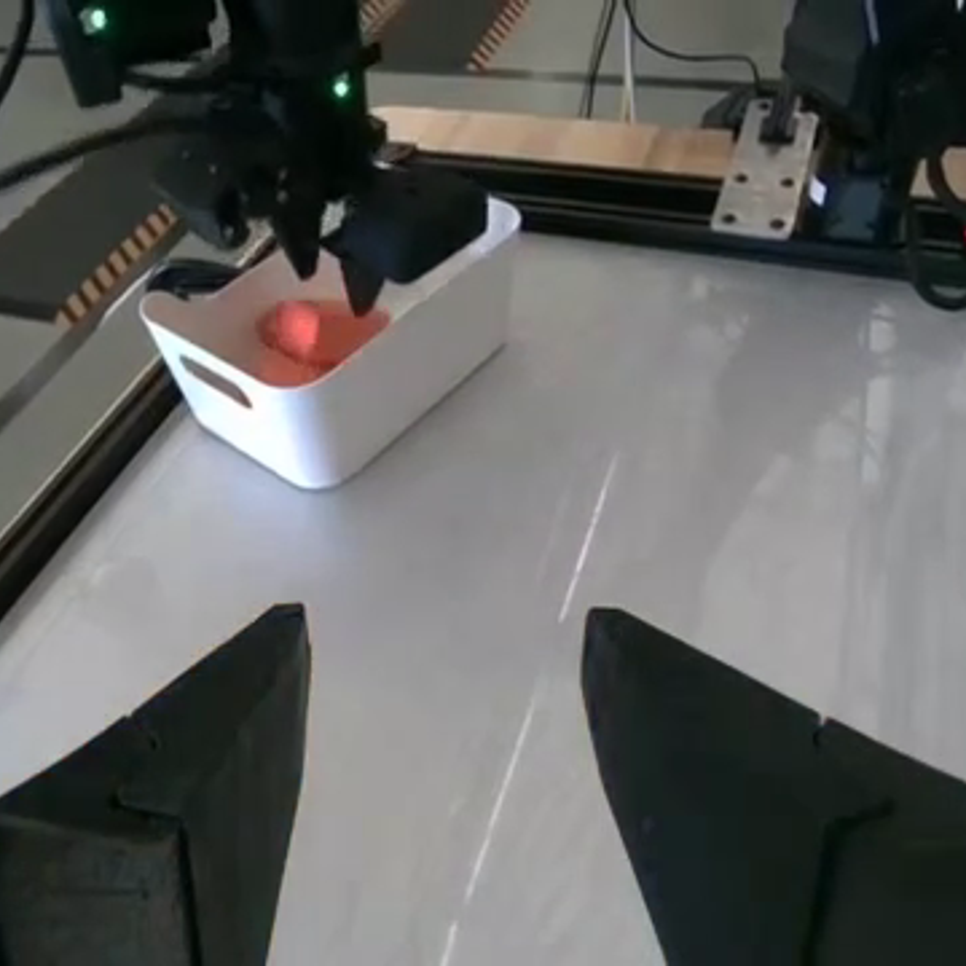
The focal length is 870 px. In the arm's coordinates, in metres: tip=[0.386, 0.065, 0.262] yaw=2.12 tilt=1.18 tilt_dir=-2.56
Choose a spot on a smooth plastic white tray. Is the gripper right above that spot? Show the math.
Smooth plastic white tray: at (403, 363)
Going straight down, the gripper lands: below the picture
Error right in the picture ≈ -0.008 m
Error up in the picture ≈ 0.322 m
Picture right, in the arm's axes = (cos(yaw), sin(yaw)) = (cos(2.12), sin(2.12)) = (-0.522, 0.853)
Picture up, in the arm's axes = (-sin(yaw), cos(yaw)) = (-0.853, -0.522)
Move = error right × picture right + error up × picture up = -0.008 × (-0.522, 0.853) + 0.322 × (-0.853, -0.522) = (-0.270, -0.175) m
Target = tip + move = (0.386, 0.065) + (-0.270, -0.175) = (0.116, -0.110) m
Distance to move = √((-0.270)² + (-0.175)²) = 0.322 m
Lined up (within 0.02 m)? 0.322 ≥ 0.02, so no
